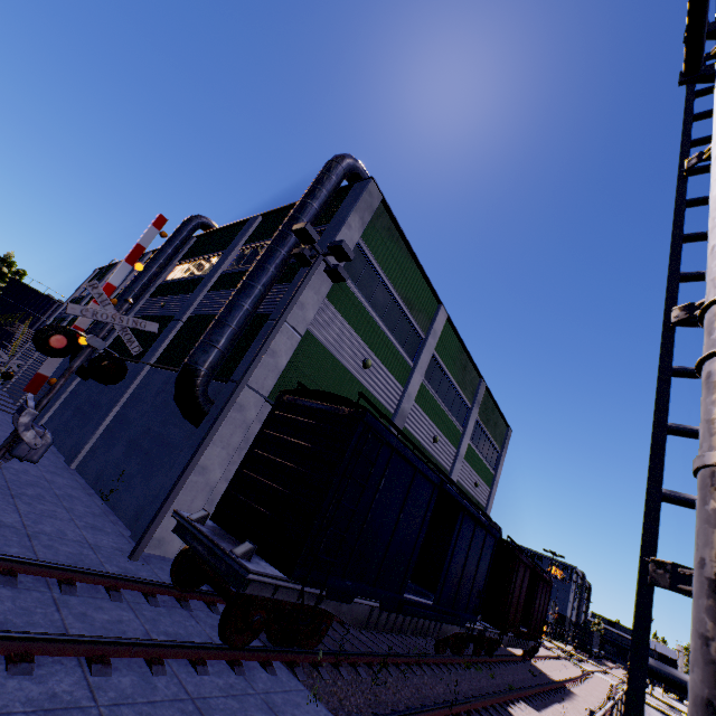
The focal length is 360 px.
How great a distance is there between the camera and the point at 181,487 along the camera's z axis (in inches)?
352

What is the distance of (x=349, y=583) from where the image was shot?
300 inches

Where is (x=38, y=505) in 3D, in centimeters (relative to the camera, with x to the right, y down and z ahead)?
(-782, 360, 877)

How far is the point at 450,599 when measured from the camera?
11.7 meters

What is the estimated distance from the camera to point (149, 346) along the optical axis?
58.9ft

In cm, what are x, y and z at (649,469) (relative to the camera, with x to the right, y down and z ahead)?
(193, 74, 237)

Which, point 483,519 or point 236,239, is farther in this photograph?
point 236,239

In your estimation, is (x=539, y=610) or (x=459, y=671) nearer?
(x=459, y=671)

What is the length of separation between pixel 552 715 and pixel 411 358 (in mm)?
14635

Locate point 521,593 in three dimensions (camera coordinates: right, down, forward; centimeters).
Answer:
(840, 1207, 1834)

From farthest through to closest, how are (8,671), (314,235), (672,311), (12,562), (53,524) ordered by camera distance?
1. (314,235)
2. (53,524)
3. (12,562)
4. (8,671)
5. (672,311)

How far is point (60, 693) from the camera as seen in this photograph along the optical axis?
383cm

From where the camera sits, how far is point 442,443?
21.7 metres

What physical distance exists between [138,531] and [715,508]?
11635 mm

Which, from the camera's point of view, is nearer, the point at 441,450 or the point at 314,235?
the point at 314,235

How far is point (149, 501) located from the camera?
10469mm

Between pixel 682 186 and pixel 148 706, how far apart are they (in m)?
8.08

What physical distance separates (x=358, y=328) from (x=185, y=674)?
11820mm

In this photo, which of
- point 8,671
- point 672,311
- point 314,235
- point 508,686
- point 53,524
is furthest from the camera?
point 508,686

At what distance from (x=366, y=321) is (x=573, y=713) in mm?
18321

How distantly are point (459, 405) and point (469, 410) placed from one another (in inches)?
56.9

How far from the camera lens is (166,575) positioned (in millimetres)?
8289

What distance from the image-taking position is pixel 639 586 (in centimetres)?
208
